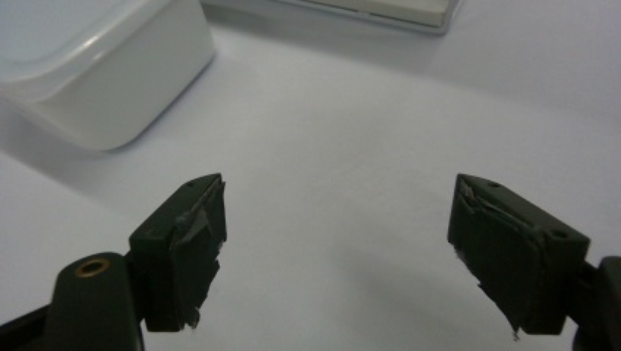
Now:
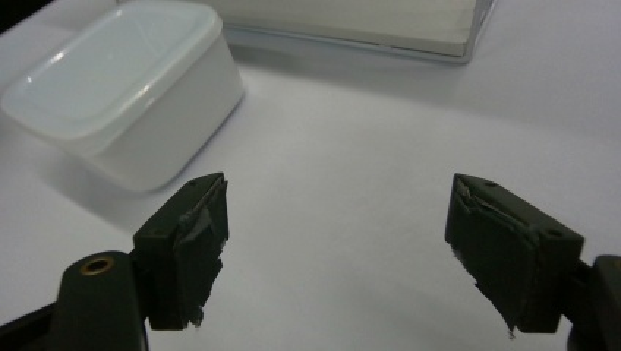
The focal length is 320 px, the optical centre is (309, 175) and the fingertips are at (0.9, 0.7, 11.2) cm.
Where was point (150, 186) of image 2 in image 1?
[106, 146]
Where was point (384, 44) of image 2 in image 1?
[362, 11]
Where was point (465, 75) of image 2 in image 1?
[442, 46]
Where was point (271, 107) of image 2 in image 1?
[245, 70]
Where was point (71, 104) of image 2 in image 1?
[9, 44]
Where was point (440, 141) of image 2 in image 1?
[415, 110]
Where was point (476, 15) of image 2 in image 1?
out of view
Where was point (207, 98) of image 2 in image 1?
[173, 54]
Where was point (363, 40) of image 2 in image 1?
[342, 5]
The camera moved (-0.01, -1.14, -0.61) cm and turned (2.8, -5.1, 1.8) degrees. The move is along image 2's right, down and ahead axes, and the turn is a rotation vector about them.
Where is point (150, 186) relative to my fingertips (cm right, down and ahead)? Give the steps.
In image 1: (106, 146)
Lens distortion: small
Corrected for the turn = (106, 146) rotated by (-2.8, 5.1, -1.8) degrees = (144, 168)
Shift in y = 168 − 186 = -18 px
Pixels from centre = 168 − 175 = -7 px
Depth = (focal length × move down − pixels from centre × move ahead) ÷ shift = (320 × (-1.14) − (-7) × (-0.61)) ÷ (-18) = (-364.8 − 4.27) ÷ (-18) = -369.07 ÷ (-18) = 20.5 cm
Right of the camera = (x − centre x) × depth ÷ focal length = (150 − 309) × 20.5 ÷ 320 = -10.2 cm
Down from the camera = (y − centre y) × depth ÷ focal length = (186 − 175) × 20.5 ÷ 320 = 0.7 cm
Offset = (right, down, depth) − fingertips = (-10.2, 0.7, 20.5) − (0.9, 0.7, 11.2) = (-11.1, 0.0, 9.3) cm
Would the fingertips close on that exact spot? no
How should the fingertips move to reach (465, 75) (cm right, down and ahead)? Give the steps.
In image 1: (442, 46)
Lens distortion: small
Corrected for the turn = (442, 46) rotated by (-2.8, 5.1, -1.8) degrees = (470, 54)
Shift in y = 54 − 75 = -21 px
Pixels from centre = 54 − 175 = -121 px
Depth = (focal length × move down − pixels from centre × move ahead) ÷ shift = (320 × (-1.14) − (-121) × (-0.61)) ÷ (-21) = (-364.8 − 73.81) ÷ (-21) = -438.61 ÷ (-21) = 20.9 cm
Right of the camera = (x − centre x) × depth ÷ focal length = (465 − 309) × 20.9 ÷ 320 = 10.2 cm
Down from the camera = (y − centre y) × depth ÷ focal length = (75 − 175) × 20.9 ÷ 320 = -6.5 cm
Offset = (right, down, depth) − fingertips = (10.2, -6.5, 20.9) − (0.9, 0.7, 11.2) = (9.3, -7.2, 9.7) cm
Would the fingertips close on that exact spot? no
